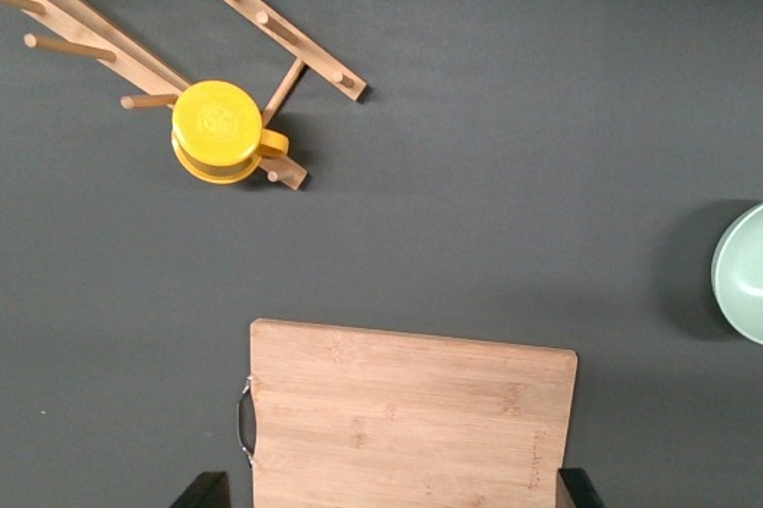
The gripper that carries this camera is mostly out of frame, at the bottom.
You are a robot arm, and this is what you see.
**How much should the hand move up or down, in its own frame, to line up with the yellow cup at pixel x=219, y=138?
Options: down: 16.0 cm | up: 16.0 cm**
up: 16.0 cm

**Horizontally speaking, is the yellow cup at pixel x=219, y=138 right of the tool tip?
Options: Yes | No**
No

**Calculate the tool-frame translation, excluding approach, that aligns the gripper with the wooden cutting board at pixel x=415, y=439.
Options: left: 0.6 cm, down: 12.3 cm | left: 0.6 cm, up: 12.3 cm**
left: 0.6 cm, down: 12.3 cm

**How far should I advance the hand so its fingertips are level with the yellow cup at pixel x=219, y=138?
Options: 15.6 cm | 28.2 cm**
28.2 cm

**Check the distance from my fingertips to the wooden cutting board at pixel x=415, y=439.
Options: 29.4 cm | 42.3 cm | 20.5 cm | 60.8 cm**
42.3 cm

